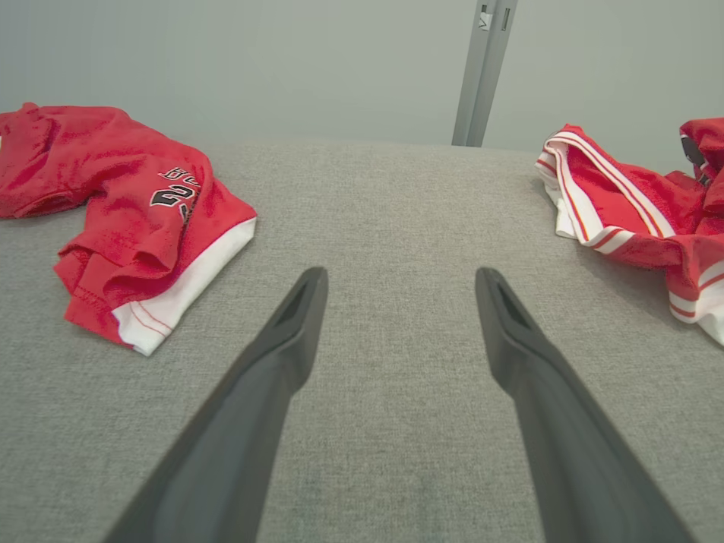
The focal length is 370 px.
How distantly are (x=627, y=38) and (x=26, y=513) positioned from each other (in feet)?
3.06

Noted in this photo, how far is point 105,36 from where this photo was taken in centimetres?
61.6

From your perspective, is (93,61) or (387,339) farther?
(93,61)

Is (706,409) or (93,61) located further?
(93,61)

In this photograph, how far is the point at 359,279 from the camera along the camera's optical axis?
0.24 m

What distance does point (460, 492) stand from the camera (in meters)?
0.16

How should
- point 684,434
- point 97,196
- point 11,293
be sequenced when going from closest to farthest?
point 684,434
point 11,293
point 97,196

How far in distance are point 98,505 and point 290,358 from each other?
0.13 meters

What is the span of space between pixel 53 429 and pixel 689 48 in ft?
3.30

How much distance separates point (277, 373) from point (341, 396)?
4.47 inches

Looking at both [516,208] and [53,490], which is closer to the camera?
[53,490]

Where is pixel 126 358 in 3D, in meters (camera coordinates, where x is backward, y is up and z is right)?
(-0.193, -0.043, -0.117)

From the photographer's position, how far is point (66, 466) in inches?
6.15

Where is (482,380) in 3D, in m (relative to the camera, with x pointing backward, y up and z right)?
(-0.190, -0.056, 0.063)

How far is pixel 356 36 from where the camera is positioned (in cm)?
61.9

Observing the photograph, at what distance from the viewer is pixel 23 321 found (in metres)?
0.21

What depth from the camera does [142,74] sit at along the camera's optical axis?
65.6cm

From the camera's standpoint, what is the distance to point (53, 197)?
273 millimetres

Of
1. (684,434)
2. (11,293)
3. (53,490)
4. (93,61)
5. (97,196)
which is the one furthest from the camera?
(93,61)

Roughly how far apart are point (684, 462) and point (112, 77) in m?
0.89

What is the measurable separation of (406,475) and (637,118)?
876 millimetres

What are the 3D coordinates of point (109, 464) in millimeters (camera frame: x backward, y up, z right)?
(-159, -80, -104)

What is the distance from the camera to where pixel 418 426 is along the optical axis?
174 mm
